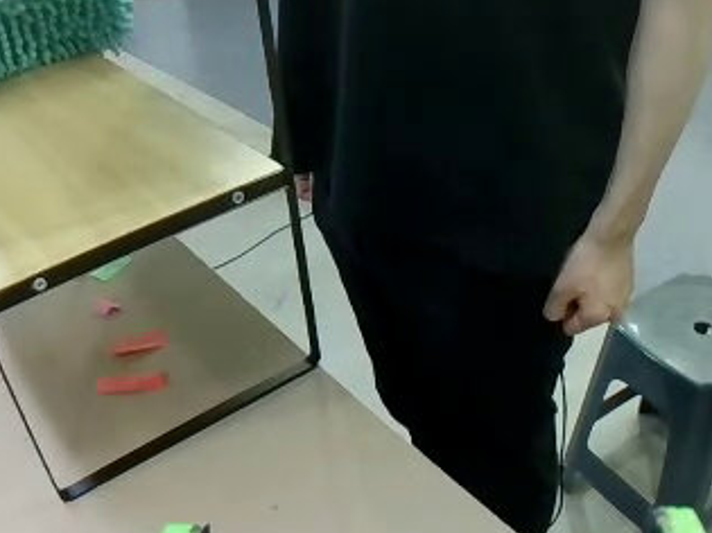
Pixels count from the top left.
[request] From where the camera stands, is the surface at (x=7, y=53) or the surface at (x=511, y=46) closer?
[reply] The surface at (x=511, y=46).
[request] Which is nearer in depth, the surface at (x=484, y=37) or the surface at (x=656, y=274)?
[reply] The surface at (x=484, y=37).
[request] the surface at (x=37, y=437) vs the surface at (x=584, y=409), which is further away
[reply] The surface at (x=584, y=409).
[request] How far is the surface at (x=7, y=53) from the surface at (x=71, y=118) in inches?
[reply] 7.1 in.
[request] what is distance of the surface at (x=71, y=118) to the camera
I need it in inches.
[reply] 23.8 in.
